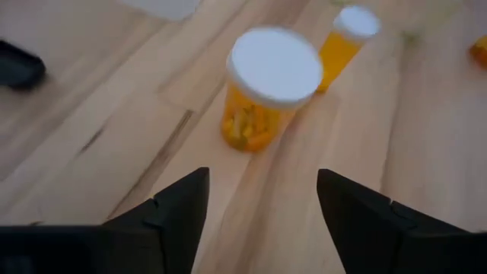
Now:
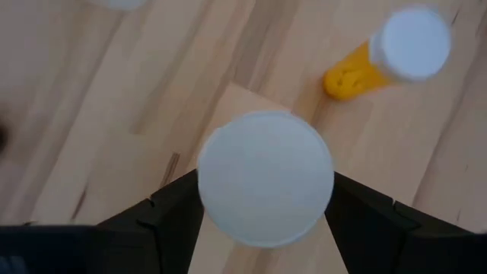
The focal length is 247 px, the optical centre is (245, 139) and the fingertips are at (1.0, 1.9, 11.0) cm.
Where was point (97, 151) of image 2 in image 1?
[121, 101]
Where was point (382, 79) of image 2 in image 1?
[346, 45]
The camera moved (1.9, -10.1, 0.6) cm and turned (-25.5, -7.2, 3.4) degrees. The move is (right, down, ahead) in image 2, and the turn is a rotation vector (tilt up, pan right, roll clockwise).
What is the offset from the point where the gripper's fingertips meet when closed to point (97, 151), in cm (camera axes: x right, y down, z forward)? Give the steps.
Same point in image 1: (121, 101)
Lens distortion: small
Without the rotation = (121, 101) rotated by (25.5, 7.2, -3.4) degrees = (134, -14)
Parallax in y = -14 - 151 = -165 px
Pixels from centre = -14 - 139 = -153 px
Depth = (focal length * move down - pixels from centre * move ahead) / parallax = (247 * (-10.1) - (-153) * 0.6) / (-165) = (-2494.7 - (-91.8)) / (-165) = -2402.9 / (-165) = 14.6 cm
Right of the camera = (x - centre x) * depth / focal length = (97 - 245) * 14.6 / 247 = -8.7 cm
Down from the camera = (y - centre y) * depth / focal length = (151 - 139) * 14.6 / 247 = 0.7 cm
From the fingertips = (right, down, depth) - fingertips = (-8.7, 0.7, 14.6) - (1.0, 1.9, 11.0) = (-9.7, -1.2, 3.6) cm
Would closing now pinch that exact spot? no
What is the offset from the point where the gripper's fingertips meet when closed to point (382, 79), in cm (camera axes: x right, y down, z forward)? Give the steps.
Same point in image 1: (346, 45)
Lens distortion: small
Without the rotation = (346, 45) rotated by (25.5, 7.2, -3.4) degrees = (420, -148)
Parallax in y = -148 - 79 = -227 px
Pixels from centre = -148 - 139 = -287 px
Depth = (focal length * move down - pixels from centre * move ahead) / parallax = (247 * (-10.1) - (-287) * 0.6) / (-227) = (-2494.7 - (-172.2)) / (-227) = -2322.5 / (-227) = 10.2 cm
Right of the camera = (x - centre x) * depth / focal length = (382 - 245) * 10.2 / 247 = 5.7 cm
Down from the camera = (y - centre y) * depth / focal length = (79 - 139) * 10.2 / 247 = -2.5 cm
From the fingertips = (right, down, depth) - fingertips = (5.7, -2.5, 10.2) - (1.0, 1.9, 11.0) = (4.7, -4.4, -0.8) cm
Would closing now pinch that exact spot? no
